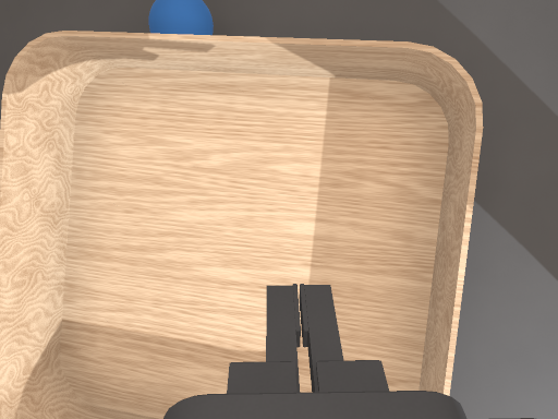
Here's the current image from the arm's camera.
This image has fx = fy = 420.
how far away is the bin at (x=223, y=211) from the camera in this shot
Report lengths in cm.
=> ~28.3 centimeters
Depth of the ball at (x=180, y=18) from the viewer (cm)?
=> ~24.6 centimeters
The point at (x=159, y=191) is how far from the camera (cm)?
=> ~29.1 centimeters
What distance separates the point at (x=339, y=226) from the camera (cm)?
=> ~26.9 centimeters
